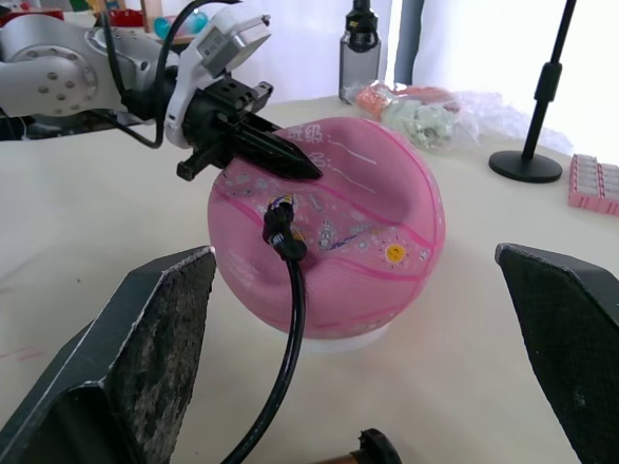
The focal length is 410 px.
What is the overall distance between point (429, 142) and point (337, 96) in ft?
1.158

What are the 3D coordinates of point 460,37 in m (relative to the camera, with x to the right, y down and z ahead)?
(0.324, -0.417, 0.866)

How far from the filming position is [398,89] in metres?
0.750

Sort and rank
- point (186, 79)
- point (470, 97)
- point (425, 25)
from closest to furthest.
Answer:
point (186, 79) < point (470, 97) < point (425, 25)

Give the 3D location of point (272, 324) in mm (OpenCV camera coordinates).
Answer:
(-23, 58, 261)

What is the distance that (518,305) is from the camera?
0.092m

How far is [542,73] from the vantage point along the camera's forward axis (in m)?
0.520

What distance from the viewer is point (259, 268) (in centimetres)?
26.7

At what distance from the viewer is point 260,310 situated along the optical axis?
258mm

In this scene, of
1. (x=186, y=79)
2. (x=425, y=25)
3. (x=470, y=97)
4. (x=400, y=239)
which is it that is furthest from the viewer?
(x=425, y=25)

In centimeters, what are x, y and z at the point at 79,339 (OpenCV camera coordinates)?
(-3.5, 1.6, 6.3)

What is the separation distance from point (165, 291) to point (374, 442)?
0.579 ft

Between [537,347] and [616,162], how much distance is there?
76.2cm

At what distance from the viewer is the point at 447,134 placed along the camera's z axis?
0.622 metres

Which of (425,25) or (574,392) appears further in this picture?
(425,25)

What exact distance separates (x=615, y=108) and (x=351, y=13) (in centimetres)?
50.1

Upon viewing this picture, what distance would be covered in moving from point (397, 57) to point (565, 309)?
1.038 m

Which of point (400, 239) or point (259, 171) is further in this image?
point (259, 171)

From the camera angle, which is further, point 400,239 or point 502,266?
point 400,239

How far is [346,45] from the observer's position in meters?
0.825

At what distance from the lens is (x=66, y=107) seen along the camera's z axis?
1.023ft

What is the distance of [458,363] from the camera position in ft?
0.957

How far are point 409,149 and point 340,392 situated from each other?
0.167 meters
